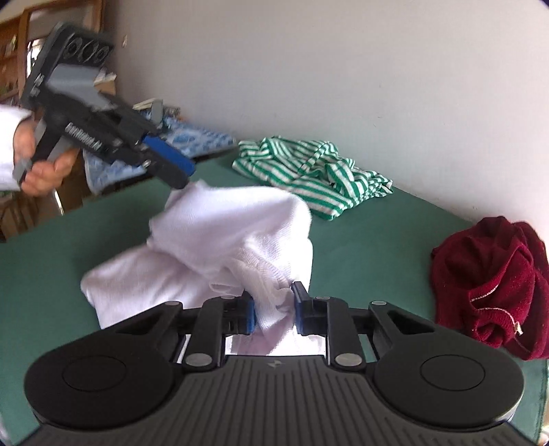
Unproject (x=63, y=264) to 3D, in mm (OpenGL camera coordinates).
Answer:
(-338, -62, -291)

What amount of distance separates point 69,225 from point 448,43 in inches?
31.96

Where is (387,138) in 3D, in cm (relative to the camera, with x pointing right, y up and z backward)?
(24.2, 19.3, -50.4)

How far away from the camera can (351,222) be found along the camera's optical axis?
16.51 inches

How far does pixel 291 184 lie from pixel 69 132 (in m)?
0.37

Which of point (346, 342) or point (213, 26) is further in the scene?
point (213, 26)

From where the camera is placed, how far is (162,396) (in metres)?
0.04

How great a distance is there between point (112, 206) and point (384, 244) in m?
0.50

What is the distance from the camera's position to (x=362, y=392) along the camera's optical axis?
44 millimetres

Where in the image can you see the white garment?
(237, 240)

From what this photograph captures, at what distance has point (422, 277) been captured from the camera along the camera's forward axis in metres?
0.32

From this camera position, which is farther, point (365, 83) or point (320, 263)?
point (365, 83)

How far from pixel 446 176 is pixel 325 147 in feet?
0.88

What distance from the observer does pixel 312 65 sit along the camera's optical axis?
0.53 m

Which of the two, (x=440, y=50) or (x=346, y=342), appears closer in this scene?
(x=346, y=342)

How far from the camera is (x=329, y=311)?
0.08m

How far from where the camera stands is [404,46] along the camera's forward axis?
375 mm

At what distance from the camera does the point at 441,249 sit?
1.152ft
